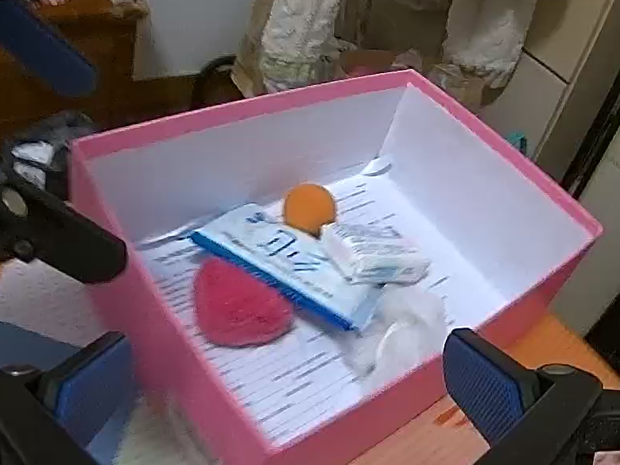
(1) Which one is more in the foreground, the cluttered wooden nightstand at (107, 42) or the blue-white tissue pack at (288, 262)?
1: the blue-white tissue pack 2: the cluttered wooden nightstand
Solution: 1
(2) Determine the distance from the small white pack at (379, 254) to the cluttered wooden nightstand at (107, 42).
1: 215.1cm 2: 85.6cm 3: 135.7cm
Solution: 2
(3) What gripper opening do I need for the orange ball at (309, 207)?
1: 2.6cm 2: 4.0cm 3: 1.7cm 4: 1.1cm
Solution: 2
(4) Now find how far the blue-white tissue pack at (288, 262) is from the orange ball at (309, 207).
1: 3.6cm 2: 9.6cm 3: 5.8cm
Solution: 3
